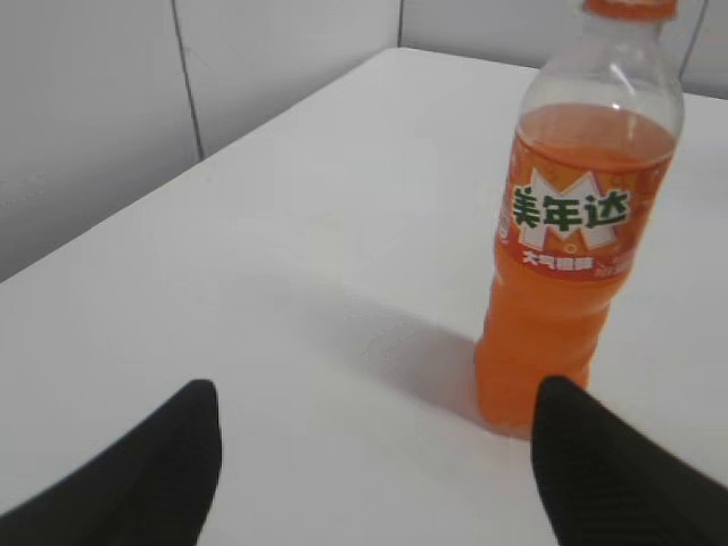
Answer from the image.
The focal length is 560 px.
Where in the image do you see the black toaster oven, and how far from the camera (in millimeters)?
Not in view
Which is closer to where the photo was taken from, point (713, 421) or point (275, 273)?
Point (713, 421)
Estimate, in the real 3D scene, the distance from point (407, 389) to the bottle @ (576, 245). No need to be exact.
134 mm
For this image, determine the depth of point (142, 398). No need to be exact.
319 mm
